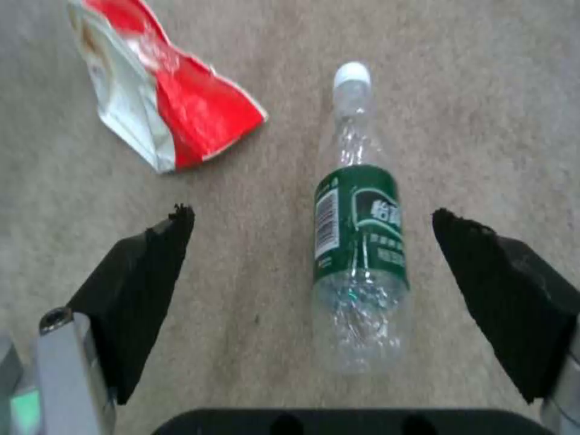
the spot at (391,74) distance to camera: 27.5 centimeters
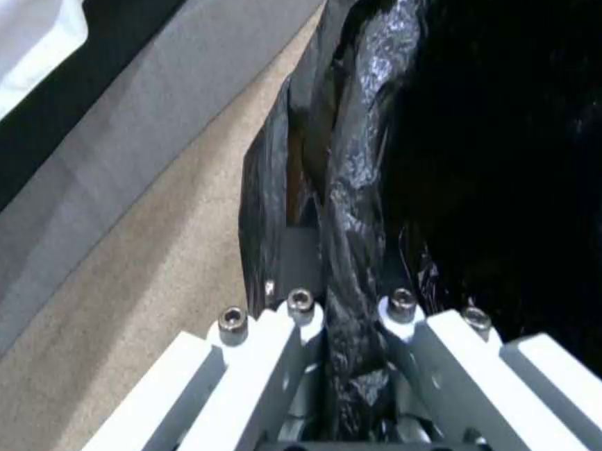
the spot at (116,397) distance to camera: 43.7 centimeters
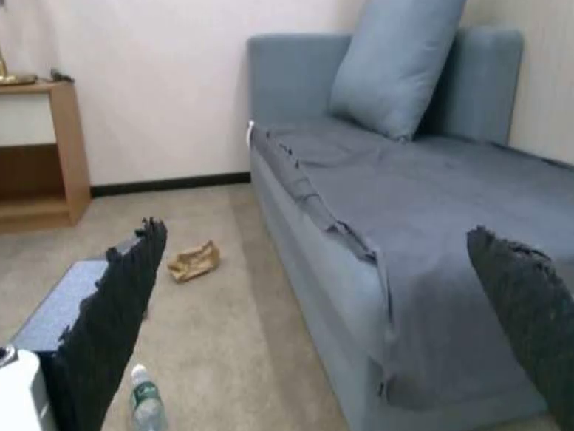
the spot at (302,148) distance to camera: 112.9 centimeters
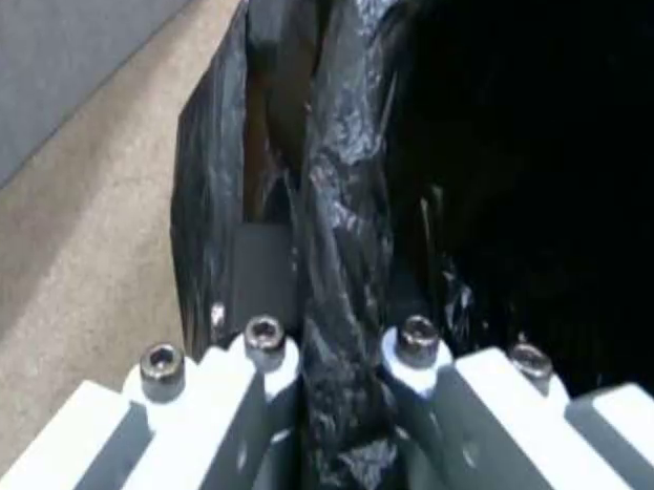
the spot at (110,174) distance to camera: 54.4 centimeters
